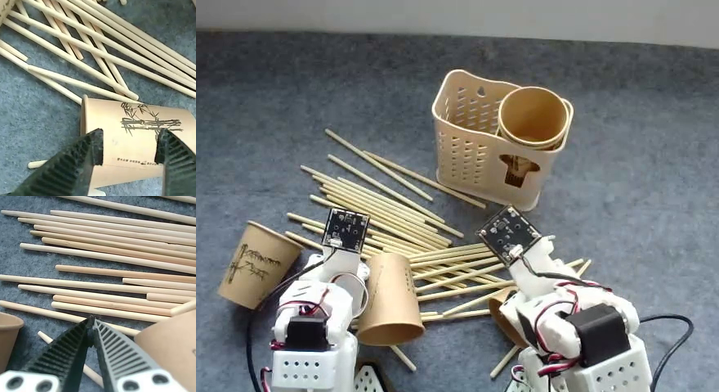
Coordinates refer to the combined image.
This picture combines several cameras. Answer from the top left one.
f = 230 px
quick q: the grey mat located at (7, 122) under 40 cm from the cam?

yes

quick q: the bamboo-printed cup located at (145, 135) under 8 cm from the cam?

no

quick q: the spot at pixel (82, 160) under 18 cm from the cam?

yes

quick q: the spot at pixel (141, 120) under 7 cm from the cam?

no

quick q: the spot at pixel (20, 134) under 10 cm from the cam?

no

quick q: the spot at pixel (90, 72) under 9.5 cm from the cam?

no

